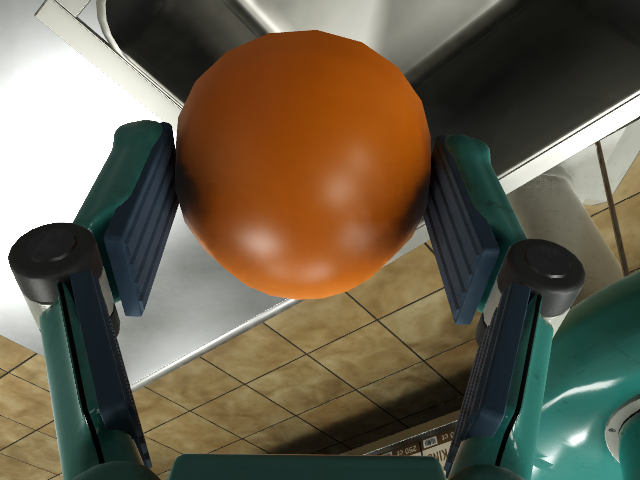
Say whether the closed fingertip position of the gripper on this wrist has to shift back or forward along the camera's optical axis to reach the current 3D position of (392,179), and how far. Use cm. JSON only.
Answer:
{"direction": "back", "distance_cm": 1.9}

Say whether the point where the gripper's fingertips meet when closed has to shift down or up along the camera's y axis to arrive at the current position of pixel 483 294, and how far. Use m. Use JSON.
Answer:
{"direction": "down", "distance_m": 0.026}

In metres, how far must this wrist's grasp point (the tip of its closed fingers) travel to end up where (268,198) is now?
0.024

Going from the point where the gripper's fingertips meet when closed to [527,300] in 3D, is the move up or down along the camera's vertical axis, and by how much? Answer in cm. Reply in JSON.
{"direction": "down", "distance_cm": 2.4}

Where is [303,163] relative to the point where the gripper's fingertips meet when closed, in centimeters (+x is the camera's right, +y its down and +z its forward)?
(0.1, -0.3, -2.6)

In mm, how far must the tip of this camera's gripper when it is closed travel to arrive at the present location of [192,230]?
31

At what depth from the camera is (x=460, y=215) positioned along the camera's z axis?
0.116m

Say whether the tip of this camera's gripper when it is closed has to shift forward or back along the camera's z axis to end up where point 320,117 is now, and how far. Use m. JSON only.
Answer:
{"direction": "back", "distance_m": 0.026}

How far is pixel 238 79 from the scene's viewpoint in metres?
0.116

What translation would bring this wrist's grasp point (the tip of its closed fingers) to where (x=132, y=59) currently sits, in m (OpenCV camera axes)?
(-0.057, -0.045, 0.036)

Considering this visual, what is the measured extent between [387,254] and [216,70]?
0.196 feet

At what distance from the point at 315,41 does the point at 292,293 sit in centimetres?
6.1

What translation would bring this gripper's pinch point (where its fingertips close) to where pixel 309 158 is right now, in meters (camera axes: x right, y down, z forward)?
(0.002, -0.004, -0.026)

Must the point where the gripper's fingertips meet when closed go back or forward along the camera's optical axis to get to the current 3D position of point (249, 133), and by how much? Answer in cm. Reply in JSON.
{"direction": "back", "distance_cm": 2.4}

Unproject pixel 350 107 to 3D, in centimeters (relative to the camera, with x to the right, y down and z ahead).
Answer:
(0.6, -2.8, 11.2)

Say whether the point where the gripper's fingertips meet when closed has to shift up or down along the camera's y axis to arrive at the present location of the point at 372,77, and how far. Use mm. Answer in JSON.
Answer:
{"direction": "up", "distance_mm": 23}

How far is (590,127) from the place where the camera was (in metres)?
0.190

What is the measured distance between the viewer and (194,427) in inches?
87.89

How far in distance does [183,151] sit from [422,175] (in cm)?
5.7

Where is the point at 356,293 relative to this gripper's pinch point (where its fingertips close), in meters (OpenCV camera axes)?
(0.120, 0.183, 1.542)
